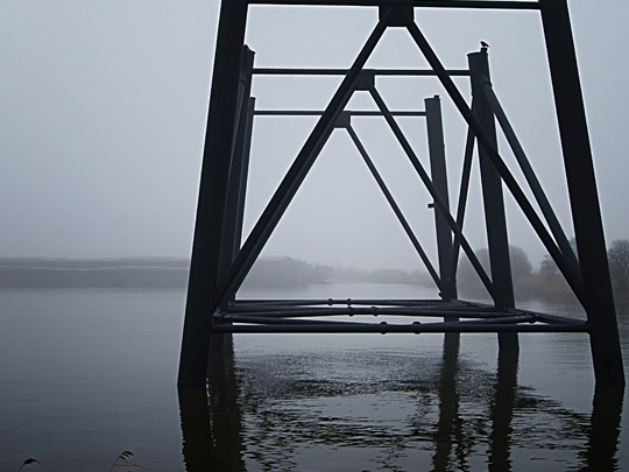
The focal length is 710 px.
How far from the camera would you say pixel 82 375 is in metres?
12.2

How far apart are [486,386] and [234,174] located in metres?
6.23

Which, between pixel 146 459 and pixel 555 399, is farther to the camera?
pixel 555 399

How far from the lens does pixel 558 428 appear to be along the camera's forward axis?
7.62m

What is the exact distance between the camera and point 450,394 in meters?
9.93

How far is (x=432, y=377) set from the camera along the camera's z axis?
38.7 feet

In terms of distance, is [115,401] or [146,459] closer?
[146,459]

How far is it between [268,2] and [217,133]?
2017mm

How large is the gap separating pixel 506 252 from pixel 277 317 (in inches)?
199

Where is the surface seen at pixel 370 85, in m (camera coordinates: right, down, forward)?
(1.12, -2.99, 14.18)

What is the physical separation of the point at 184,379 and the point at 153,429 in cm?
190

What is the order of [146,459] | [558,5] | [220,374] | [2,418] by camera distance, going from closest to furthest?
[146,459], [2,418], [558,5], [220,374]

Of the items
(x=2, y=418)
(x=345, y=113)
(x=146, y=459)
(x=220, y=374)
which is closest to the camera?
(x=146, y=459)

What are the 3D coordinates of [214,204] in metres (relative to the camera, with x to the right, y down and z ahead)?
(-1.32, -0.42, 9.42)

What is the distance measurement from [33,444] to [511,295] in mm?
9075

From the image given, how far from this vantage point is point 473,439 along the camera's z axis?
7.02 metres

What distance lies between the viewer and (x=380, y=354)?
51.3 ft

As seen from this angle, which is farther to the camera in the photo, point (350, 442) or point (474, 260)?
point (474, 260)

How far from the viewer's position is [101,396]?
9885 mm

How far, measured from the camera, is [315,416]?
825cm

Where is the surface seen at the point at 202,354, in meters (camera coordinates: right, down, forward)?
(-1.50, 1.58, 9.47)

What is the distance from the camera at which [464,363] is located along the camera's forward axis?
46.0ft

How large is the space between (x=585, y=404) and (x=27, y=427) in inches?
262
